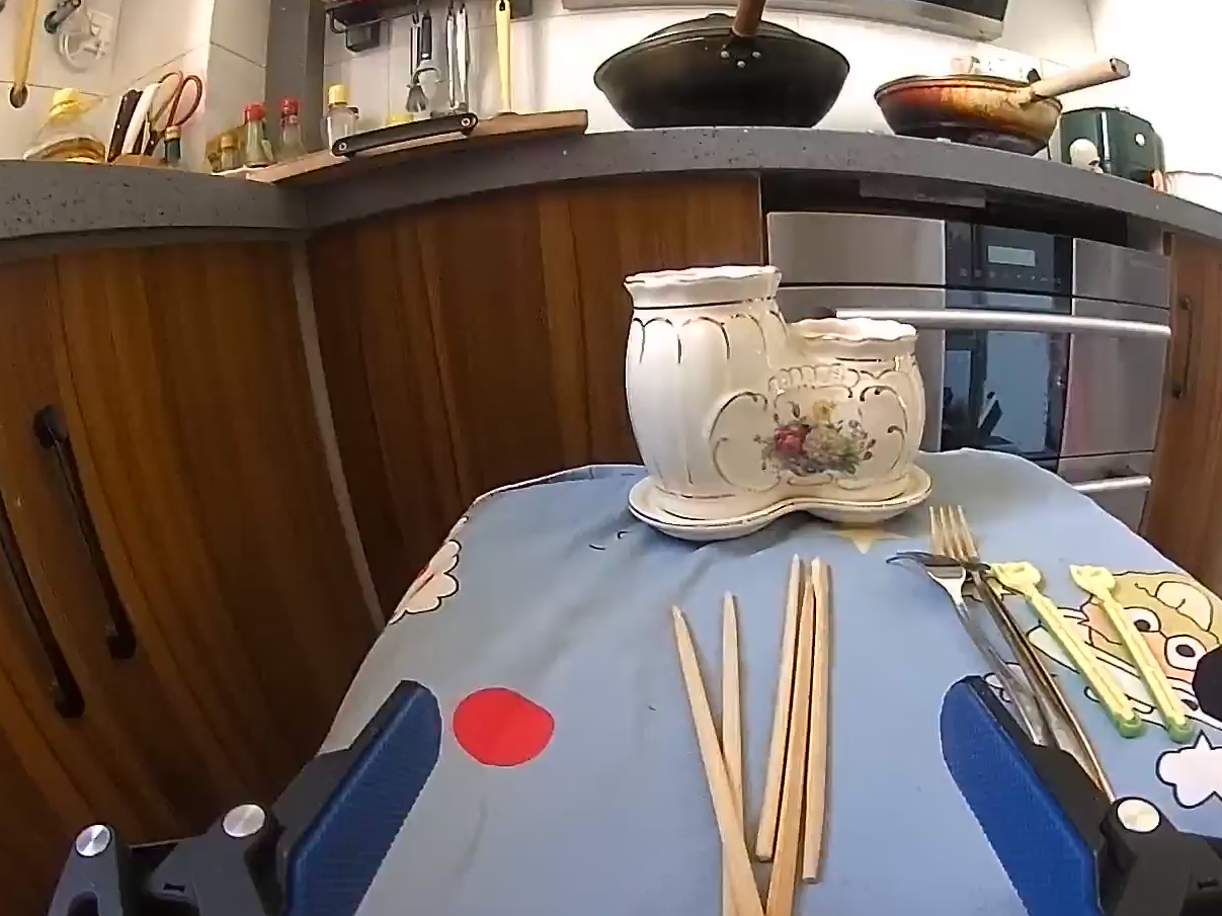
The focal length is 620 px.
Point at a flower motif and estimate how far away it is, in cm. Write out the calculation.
Location: (819, 445)
Edge pixels: (757, 440), (870, 438)
Size in the image = sqrt((870 - 757)**2 + (440 - 438)**2) = 113 px
True size ~ 6.2 cm
Depth = focal length * true size / size in the image = 620 * 6.2 / 113 = 34.0 cm
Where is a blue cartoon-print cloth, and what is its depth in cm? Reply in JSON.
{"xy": [590, 915], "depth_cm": 14.4}
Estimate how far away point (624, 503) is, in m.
0.395
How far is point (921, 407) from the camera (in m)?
0.336
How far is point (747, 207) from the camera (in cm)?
55.3
